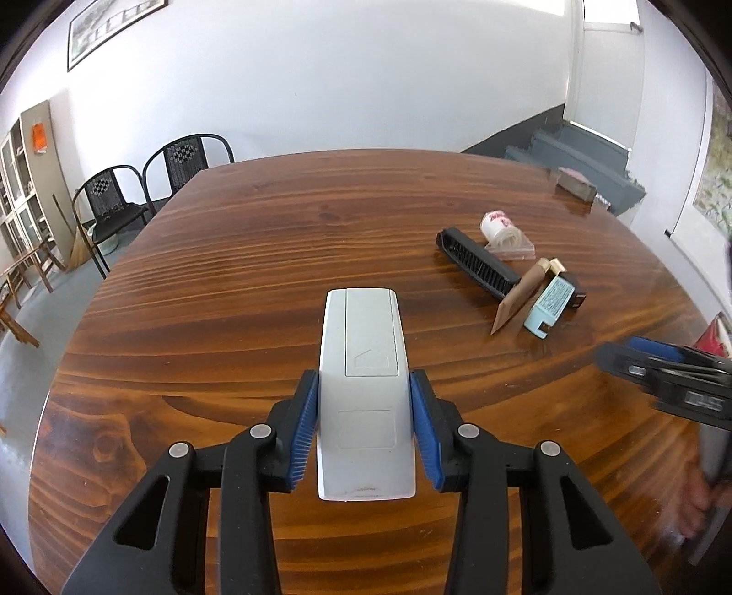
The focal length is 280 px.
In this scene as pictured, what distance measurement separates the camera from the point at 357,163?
501 millimetres

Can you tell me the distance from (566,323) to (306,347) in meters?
0.232

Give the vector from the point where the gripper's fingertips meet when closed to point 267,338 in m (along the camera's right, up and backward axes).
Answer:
(-0.071, 0.010, -0.073)

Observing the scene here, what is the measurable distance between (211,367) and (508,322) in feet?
0.785

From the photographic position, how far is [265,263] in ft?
0.883

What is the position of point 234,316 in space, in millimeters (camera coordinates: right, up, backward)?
(-106, -9, -219)

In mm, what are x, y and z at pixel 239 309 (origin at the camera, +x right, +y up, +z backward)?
(-104, -3, -225)

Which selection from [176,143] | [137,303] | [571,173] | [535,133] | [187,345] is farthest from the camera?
[535,133]

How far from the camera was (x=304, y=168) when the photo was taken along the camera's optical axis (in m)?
0.482

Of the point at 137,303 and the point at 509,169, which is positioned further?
the point at 509,169

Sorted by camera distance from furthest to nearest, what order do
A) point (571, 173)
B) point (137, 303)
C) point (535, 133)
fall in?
point (535, 133)
point (571, 173)
point (137, 303)

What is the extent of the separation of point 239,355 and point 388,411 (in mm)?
131

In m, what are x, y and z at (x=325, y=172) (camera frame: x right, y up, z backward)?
(-0.063, 0.236, -0.459)

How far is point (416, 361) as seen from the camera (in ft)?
0.621

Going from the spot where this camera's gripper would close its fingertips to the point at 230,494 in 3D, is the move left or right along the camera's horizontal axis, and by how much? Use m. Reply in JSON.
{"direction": "left", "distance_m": 0.031}

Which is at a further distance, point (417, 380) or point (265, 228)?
point (265, 228)

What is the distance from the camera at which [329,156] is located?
540mm

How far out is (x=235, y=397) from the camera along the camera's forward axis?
168 millimetres

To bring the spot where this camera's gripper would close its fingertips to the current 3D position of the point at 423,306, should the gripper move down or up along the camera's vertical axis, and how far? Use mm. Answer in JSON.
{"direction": "up", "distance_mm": 34}

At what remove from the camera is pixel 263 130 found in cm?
145.0

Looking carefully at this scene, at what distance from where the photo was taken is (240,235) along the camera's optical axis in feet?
1.024

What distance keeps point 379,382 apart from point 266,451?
58 mm

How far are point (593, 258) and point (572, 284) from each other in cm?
15.2

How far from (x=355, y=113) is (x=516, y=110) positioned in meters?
1.121

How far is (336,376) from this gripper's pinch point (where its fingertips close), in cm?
1.8

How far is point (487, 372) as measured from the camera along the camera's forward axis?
0.595 feet

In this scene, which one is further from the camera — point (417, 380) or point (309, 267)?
point (309, 267)
